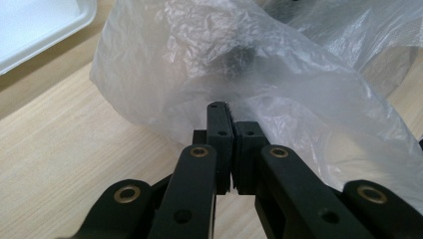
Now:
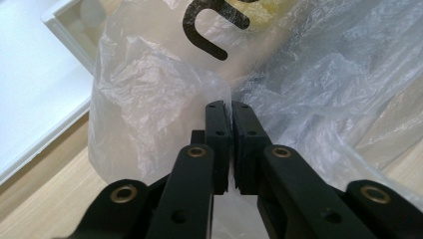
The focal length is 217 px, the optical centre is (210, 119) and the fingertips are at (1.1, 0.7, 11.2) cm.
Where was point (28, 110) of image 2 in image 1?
out of view
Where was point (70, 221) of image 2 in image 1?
[38, 159]
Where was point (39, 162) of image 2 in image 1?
[4, 89]
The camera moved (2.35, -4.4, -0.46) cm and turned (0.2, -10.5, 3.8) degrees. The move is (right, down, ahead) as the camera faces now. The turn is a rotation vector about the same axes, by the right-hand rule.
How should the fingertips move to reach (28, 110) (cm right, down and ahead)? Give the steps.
In image 1: out of view, so can't triangulate
Estimated depth ≈ 18.9 cm
Right of the camera ≈ -16.1 cm
Down from the camera ≈ -0.8 cm
Offset = (right, down, depth) − fingertips = (-16.1, -0.8, 18.9) − (1.1, 0.7, 11.2) = (-17.2, -1.5, 7.7) cm
Between the fingers? no
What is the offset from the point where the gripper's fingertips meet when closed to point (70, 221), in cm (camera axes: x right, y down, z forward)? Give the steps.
In image 1: (38, 159)
Lens distortion: small
Corrected for the turn = (38, 159) rotated by (-0.2, 10.5, -3.8) degrees = (98, 164)
Parallax in y = 164 − 221 = -57 px
Pixels from centre = 164 − 119 = 45 px
Depth = (focal length × move down − pixels from centre × move ahead) / parallax = (217 × (-4.4) − 45 × (-0.46)) / (-57) = (-954.8 − (-20.7)) / (-57) = -934.1 / (-57) = 16.4 cm
Right of the camera ≈ -10.7 cm
Down from the camera ≈ 7.9 cm
Offset = (right, down, depth) − fingertips = (-10.7, 7.9, 16.4) − (1.1, 0.7, 11.2) = (-11.8, 7.2, 5.2) cm
Between the fingers? no
